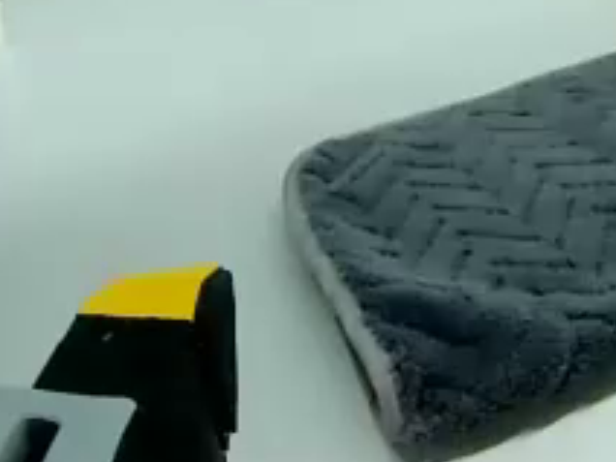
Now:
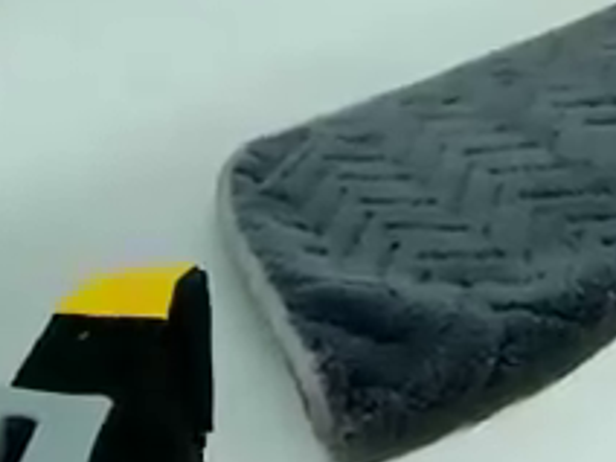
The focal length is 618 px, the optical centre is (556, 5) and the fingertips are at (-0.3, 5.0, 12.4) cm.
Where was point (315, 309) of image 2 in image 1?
[389, 310]
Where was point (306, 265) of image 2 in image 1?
[380, 267]
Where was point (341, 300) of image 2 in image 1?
[416, 303]
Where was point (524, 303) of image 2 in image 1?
[597, 313]
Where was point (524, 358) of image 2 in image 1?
[594, 367]
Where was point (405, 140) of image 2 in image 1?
[475, 151]
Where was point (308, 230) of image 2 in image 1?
[377, 233]
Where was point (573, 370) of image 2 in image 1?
out of view
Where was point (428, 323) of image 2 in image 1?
[503, 329]
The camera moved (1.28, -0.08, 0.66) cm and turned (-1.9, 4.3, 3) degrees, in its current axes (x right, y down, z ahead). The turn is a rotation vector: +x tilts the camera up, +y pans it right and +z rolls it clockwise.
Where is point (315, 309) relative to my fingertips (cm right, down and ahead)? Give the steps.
Match in image 1: (389, 310)
Lens distortion: too large to triangulate
Depth ≈ 14.7 cm
Right of the camera ≈ -6.7 cm
Down from the camera ≈ 8.4 cm
Offset = (right, down, depth) - fingertips = (-6.7, 8.4, 14.7) - (-0.3, 5.0, 12.4) = (-6.4, 3.4, 2.3) cm
Would the fingertips close on that exact spot? no
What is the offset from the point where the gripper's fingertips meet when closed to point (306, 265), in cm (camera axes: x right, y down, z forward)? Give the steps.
Match in image 1: (380, 267)
Lens distortion: too large to triangulate
Depth ≈ 16.6 cm
Right of the camera ≈ -7.6 cm
Down from the camera ≈ 8.0 cm
Offset = (right, down, depth) - fingertips = (-7.6, 8.0, 16.6) - (-0.3, 5.0, 12.4) = (-7.3, 3.0, 4.2) cm
Would the fingertips close on that exact spot? no
